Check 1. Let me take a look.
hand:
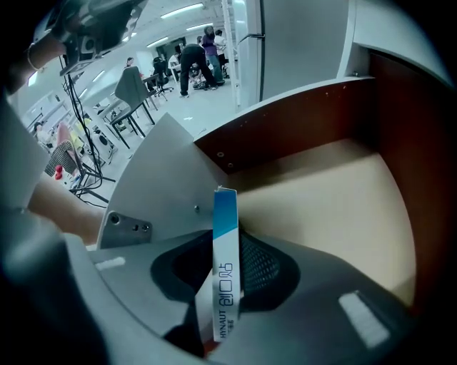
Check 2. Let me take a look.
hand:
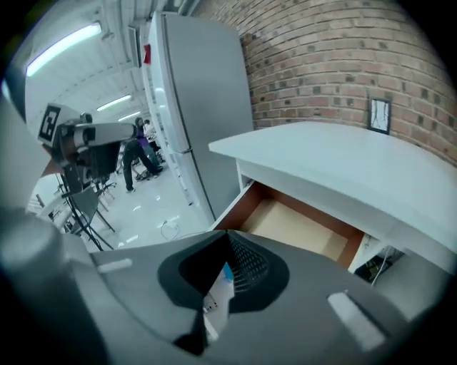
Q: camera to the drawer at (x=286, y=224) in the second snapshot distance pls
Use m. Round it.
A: 0.26 m.
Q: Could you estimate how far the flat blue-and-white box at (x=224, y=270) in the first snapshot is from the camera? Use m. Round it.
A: 0.08 m.
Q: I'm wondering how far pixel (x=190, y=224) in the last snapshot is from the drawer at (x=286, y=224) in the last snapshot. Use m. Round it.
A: 1.00 m.
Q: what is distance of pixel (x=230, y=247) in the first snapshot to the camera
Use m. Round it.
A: 0.09 m.
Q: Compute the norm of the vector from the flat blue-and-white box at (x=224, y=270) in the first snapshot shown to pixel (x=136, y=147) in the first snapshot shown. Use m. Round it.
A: 1.77 m.
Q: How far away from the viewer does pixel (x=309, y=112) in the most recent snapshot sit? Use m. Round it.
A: 0.46 m.
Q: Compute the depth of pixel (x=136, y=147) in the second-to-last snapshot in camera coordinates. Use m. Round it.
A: 1.18 m.
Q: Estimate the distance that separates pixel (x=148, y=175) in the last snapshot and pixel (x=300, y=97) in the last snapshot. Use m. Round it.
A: 3.15 m.
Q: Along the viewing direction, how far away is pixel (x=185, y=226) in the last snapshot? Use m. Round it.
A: 1.00 m.
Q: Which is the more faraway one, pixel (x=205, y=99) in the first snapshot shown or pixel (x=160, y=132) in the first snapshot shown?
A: Pixel (x=205, y=99) in the first snapshot shown.
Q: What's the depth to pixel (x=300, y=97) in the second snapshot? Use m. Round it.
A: 0.46 m.
